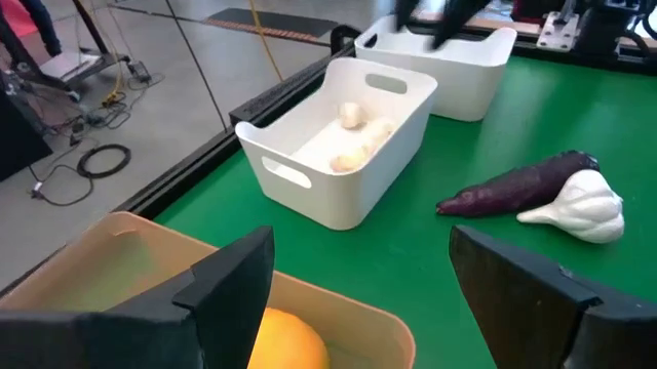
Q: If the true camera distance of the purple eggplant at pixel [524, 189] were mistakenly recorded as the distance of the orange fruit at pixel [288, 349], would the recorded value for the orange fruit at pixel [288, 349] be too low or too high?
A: too high
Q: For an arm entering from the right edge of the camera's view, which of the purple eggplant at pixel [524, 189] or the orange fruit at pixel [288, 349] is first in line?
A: the purple eggplant
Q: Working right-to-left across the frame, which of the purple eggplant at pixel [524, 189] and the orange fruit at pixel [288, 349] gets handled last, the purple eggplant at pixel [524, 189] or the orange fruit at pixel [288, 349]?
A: the orange fruit
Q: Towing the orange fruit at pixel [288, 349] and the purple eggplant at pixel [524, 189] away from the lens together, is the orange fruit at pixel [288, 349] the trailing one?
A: yes
